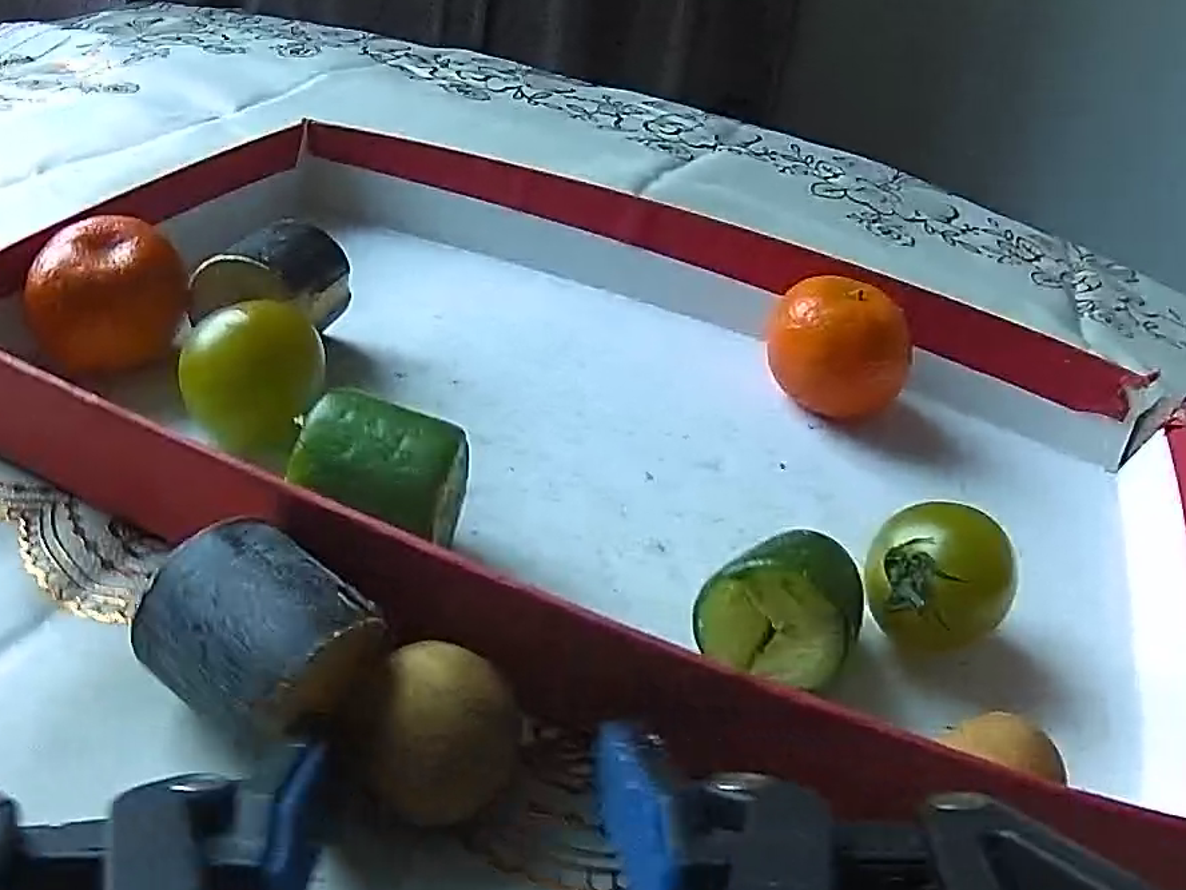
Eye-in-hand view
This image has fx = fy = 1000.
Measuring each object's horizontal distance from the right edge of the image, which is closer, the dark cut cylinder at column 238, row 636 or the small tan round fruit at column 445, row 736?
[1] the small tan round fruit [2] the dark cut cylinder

1

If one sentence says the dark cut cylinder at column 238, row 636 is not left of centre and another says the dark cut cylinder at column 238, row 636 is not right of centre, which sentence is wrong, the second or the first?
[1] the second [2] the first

2

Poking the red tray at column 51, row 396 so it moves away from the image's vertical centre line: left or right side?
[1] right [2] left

1

